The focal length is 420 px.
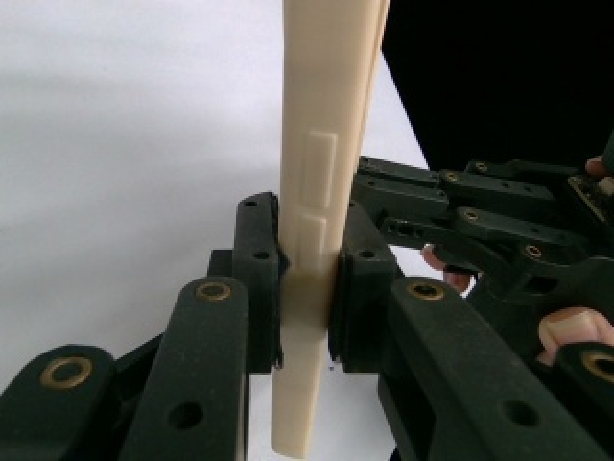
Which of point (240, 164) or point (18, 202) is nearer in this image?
point (18, 202)

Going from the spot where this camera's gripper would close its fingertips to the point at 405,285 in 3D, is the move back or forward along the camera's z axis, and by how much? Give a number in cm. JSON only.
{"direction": "back", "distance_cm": 3.2}

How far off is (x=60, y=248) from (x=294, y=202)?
0.354 feet

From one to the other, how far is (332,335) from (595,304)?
105 millimetres

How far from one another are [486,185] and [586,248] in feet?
0.146

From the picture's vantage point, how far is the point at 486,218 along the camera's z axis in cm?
14.9

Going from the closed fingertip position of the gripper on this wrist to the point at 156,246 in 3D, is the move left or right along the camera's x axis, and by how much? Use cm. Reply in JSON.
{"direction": "left", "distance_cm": 6.5}

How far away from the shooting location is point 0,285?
124 mm

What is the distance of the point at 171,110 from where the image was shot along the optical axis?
0.205 metres

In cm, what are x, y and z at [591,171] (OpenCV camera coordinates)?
(12.4, -2.6, 19.2)

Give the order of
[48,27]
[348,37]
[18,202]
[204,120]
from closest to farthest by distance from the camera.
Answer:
1. [348,37]
2. [18,202]
3. [48,27]
4. [204,120]

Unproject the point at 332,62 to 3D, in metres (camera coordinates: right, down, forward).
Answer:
(0.004, -0.026, 0.065)

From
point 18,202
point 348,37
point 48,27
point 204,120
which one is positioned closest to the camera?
point 348,37

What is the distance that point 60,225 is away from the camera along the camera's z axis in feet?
0.475

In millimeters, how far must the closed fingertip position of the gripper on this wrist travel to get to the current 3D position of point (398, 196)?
50

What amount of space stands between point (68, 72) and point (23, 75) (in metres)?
0.019

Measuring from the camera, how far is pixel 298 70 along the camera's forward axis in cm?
6.5

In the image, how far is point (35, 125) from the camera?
147mm

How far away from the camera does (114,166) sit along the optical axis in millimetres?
169

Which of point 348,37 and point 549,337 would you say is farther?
point 549,337

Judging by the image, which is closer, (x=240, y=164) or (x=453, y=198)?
(x=453, y=198)

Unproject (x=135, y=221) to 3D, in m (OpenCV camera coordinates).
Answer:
(-0.073, -0.004, 0.171)

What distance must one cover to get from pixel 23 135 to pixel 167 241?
69 mm

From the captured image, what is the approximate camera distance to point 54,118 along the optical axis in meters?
0.154

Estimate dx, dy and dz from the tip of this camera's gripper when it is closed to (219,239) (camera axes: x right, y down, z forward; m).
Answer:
(-0.044, 0.002, 0.095)

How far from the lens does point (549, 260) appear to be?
14.0 centimetres

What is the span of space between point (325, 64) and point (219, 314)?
0.043m
